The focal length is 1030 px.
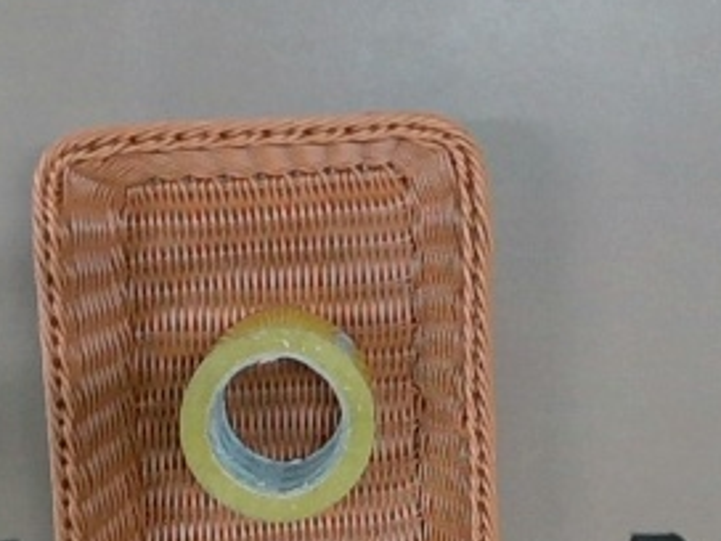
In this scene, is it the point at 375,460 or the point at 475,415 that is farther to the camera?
the point at 375,460

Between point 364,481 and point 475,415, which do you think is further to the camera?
point 364,481

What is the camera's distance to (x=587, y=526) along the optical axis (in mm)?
648

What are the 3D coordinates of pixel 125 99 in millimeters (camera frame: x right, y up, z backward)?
(-138, 101, -602)

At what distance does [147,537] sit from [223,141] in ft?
0.828

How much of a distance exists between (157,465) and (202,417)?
0.075 m

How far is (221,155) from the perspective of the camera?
579mm

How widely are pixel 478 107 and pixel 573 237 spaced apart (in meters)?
0.098

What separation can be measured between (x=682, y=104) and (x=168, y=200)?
312mm

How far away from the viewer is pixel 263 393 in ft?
2.064

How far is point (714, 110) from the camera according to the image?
604 mm

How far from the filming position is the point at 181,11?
59.3cm

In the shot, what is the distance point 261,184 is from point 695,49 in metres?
0.271

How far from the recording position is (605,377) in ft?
2.074

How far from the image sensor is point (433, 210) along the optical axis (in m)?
0.587

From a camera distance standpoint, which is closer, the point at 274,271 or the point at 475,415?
the point at 475,415

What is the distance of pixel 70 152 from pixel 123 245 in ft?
0.251

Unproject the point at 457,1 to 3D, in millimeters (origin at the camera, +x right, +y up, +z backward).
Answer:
(57, 159, -593)

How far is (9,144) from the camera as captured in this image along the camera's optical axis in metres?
0.606

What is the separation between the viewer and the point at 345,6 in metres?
0.594

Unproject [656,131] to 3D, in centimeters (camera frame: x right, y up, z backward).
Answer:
(17.8, 8.4, -60.7)
